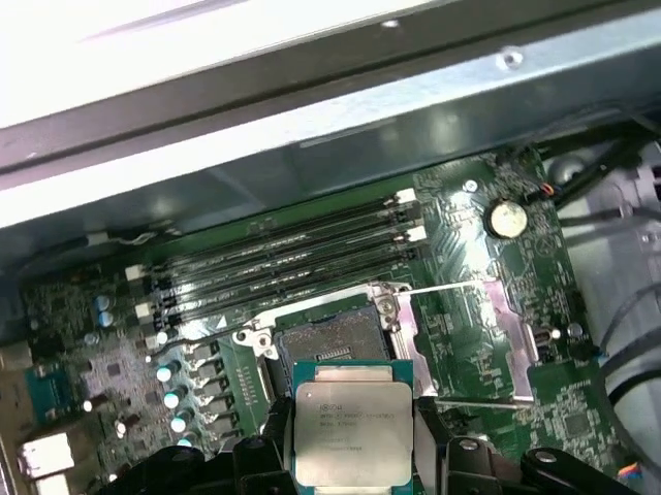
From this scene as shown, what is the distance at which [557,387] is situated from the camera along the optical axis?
0.756 feet

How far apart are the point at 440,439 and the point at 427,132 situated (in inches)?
4.14

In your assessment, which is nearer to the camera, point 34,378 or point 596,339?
point 34,378

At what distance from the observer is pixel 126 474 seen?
96 millimetres

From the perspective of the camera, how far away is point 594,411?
0.756 feet

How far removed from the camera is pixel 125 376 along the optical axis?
23.0 centimetres

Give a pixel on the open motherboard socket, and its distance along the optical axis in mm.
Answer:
[334, 339], 227 mm

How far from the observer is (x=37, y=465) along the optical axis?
20.0 centimetres

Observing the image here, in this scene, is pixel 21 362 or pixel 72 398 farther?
pixel 72 398

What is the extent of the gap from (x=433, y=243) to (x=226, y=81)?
17.3 cm

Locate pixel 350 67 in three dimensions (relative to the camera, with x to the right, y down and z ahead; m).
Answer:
(0.004, -0.036, 0.079)

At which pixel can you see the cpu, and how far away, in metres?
(353,428), 0.149 metres

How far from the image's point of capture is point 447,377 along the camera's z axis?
23.0cm

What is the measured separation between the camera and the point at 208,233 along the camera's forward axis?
0.229 m

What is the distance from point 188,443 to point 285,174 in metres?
0.160

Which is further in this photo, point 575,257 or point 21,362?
point 575,257

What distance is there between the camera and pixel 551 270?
23.1 centimetres

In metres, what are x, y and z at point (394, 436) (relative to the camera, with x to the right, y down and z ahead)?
(0.024, 0.067, 0.148)

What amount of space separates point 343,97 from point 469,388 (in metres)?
0.200
